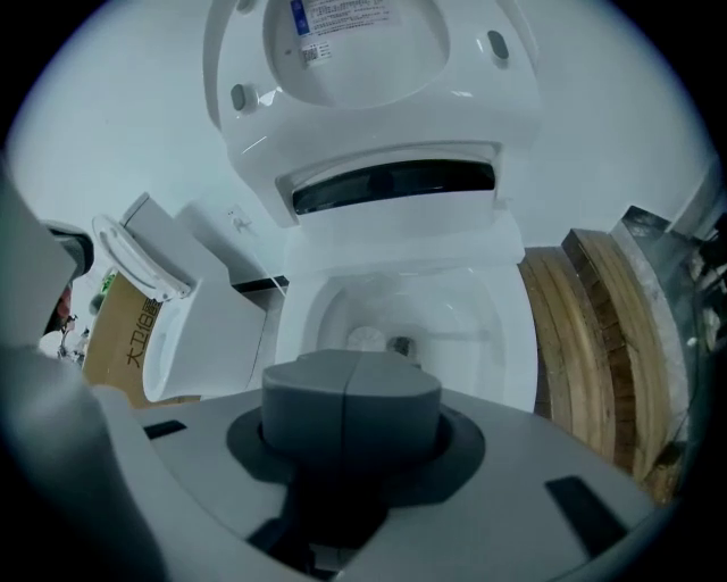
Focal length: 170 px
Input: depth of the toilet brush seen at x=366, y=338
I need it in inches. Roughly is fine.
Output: 15 in
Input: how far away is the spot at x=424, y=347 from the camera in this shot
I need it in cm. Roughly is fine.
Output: 39 cm
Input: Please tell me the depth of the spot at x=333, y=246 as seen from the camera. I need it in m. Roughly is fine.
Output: 0.26 m
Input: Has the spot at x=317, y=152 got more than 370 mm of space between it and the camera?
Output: no
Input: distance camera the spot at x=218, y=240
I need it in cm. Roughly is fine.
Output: 57 cm
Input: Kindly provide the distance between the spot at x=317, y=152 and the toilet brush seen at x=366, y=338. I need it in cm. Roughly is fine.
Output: 36 cm
